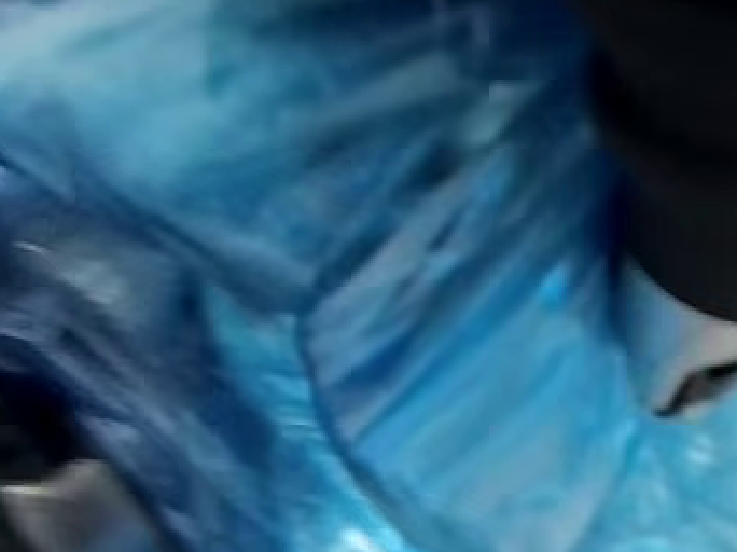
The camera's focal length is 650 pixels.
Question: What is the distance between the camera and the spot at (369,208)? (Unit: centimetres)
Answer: 9.8

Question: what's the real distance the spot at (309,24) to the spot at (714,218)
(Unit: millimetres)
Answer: 60

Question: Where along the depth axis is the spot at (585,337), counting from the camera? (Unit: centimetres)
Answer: 9.7

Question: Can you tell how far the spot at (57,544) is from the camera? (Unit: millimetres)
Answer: 106

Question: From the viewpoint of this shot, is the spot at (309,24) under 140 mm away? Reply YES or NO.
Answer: YES.

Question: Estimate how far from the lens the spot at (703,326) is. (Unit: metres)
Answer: 0.077

